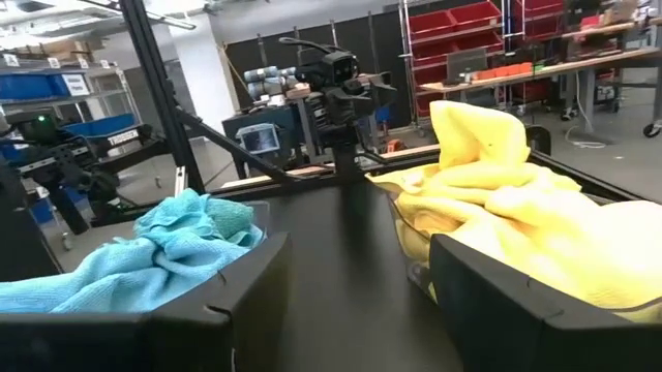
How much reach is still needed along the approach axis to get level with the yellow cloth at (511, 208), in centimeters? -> 15.4 cm
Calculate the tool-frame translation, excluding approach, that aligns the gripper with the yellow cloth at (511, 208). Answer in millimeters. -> right 134 mm, down 55 mm
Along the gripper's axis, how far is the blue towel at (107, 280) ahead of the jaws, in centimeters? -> 14.4 cm
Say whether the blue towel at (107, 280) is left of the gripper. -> yes
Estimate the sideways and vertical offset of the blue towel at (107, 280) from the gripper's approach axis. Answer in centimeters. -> left 20.5 cm, down 11.9 cm
